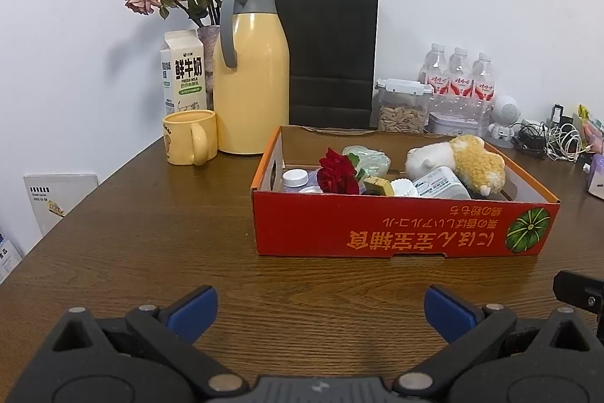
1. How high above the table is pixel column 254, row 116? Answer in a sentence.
It's 0.069 m up.
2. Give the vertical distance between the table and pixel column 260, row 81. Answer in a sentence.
Its height is 0.129 m.
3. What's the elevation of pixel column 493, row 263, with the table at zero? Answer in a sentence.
Its height is 0.000 m.
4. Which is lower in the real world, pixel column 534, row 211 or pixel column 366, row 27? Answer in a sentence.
Pixel column 534, row 211 is lower.
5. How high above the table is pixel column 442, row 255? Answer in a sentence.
It's 0.000 m up.
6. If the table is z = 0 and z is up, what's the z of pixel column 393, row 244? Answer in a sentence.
Its height is 0.021 m.
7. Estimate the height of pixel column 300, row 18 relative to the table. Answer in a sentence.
Its height is 0.245 m.
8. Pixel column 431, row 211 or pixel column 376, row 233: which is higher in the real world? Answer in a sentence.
Pixel column 431, row 211 is higher.
